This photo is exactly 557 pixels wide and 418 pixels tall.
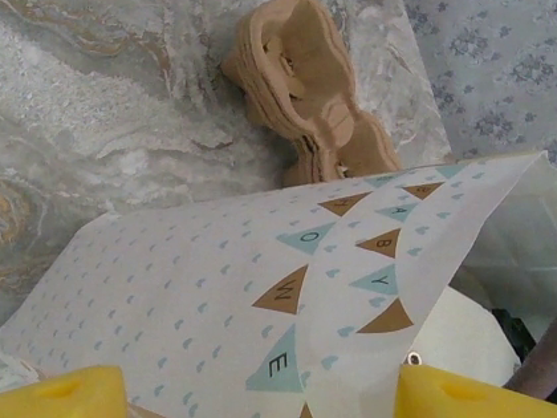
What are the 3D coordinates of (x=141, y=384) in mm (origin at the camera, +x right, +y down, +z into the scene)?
(-41, 52, 154)

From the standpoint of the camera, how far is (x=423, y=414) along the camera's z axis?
78 millimetres

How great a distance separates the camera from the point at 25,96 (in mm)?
306

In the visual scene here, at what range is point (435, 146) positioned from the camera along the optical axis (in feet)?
2.181

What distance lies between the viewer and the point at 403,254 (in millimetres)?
129

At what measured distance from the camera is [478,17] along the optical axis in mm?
679

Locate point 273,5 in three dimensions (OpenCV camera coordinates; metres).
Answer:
(-0.004, -0.152, 0.387)

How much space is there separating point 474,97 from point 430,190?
2.075 feet

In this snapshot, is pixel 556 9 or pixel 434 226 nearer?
pixel 434 226

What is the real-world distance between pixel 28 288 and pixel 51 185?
0.208 ft

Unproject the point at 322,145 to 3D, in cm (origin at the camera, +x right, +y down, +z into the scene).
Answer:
(3.5, -5.0, 41.4)

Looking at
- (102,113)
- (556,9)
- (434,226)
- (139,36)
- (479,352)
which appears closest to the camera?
(434,226)

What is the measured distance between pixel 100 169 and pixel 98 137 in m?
0.021

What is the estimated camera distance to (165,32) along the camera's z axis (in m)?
0.386

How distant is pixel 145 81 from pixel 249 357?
28.6cm

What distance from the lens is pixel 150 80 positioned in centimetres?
37.2

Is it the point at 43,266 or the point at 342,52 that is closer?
the point at 43,266

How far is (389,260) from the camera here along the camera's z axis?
12.9 centimetres

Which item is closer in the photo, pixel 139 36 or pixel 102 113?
pixel 102 113

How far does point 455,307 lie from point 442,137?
0.549 m

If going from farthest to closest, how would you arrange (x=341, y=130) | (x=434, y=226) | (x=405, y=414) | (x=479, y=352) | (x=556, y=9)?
(x=556, y=9), (x=341, y=130), (x=479, y=352), (x=434, y=226), (x=405, y=414)

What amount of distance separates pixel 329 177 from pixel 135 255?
0.220m

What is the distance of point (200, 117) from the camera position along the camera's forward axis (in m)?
0.402
